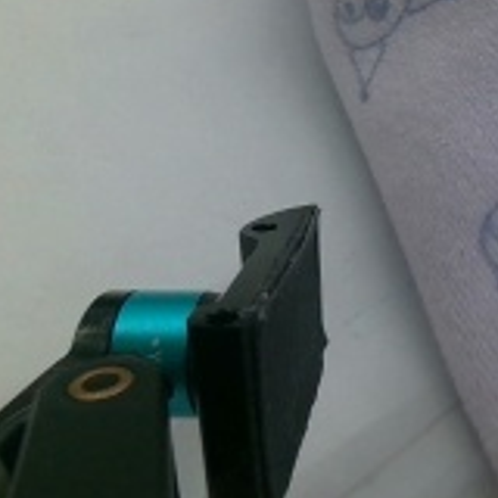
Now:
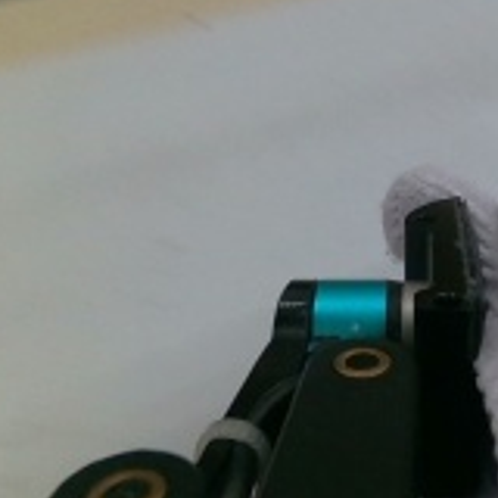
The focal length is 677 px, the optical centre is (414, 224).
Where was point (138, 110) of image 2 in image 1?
out of view
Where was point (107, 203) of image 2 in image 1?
out of view
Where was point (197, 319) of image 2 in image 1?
out of view
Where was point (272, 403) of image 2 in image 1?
on the gripper
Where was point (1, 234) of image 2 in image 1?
out of view
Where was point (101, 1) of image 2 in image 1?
out of view
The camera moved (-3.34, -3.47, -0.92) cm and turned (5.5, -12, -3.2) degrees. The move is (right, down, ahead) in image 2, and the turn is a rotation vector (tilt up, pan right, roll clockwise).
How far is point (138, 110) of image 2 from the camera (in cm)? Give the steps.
Match in image 1: out of view, so can't triangulate
Estimated depth ≈ 20.2 cm
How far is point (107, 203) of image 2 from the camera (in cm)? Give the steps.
Match in image 1: out of view, so can't triangulate
Estimated depth ≈ 17.8 cm
